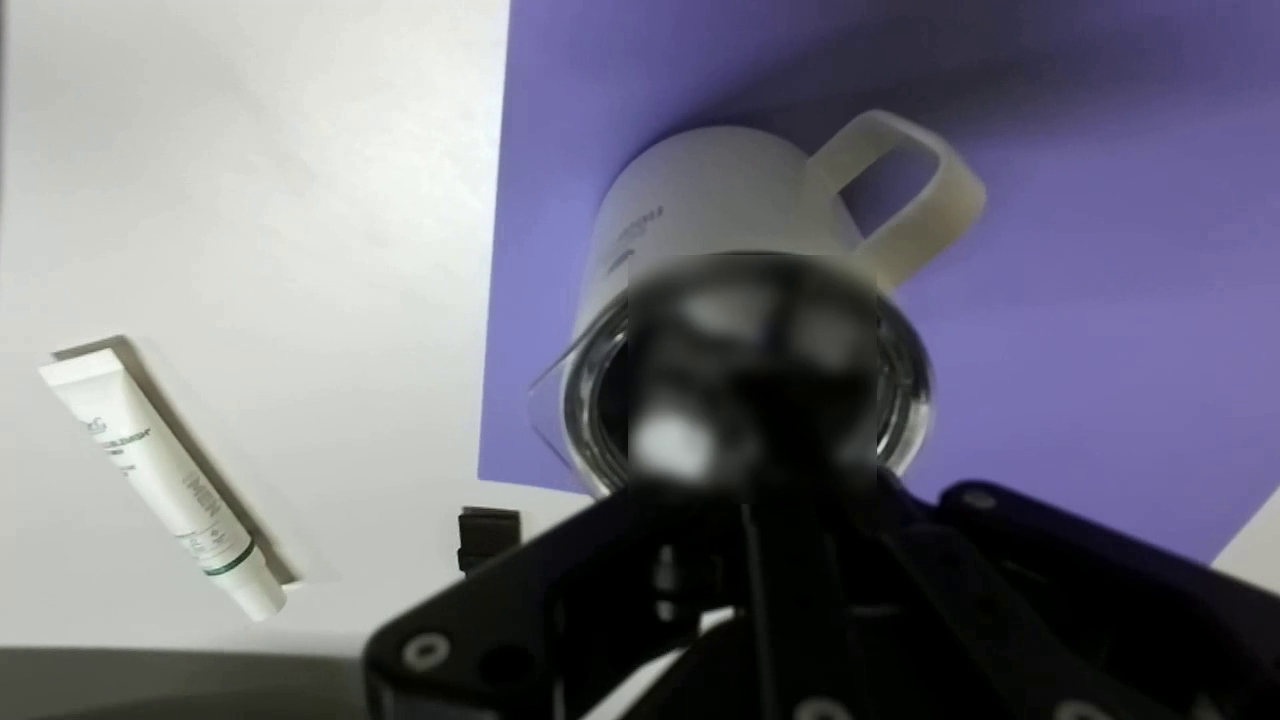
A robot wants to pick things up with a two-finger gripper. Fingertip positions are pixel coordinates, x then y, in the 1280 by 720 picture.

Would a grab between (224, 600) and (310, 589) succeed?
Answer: No

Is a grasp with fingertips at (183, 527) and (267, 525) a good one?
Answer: Yes

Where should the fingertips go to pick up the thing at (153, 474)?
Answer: [[56, 433], [237, 436]]

